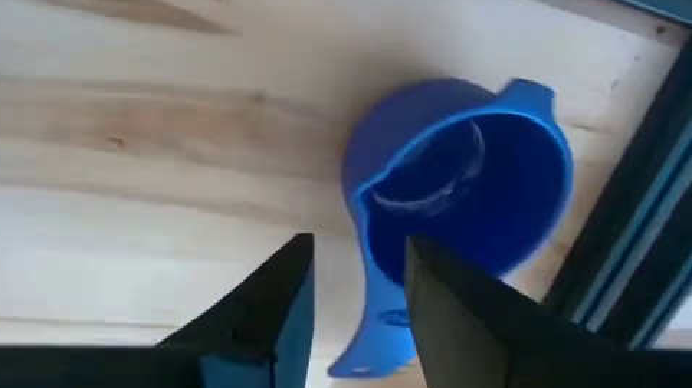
- 3D dist the spot at pixel (668, 46) to the spot at pixel (0, 239) (centimeters): 29
- 3D dist the spot at pixel (525, 58) to the spot at pixel (263, 101) (centimeters): 11
- 3D dist the spot at pixel (484, 301) to the spot at pixel (114, 141) (centimeters): 13
- the spot at pixel (525, 58) depth value (centimeters): 19
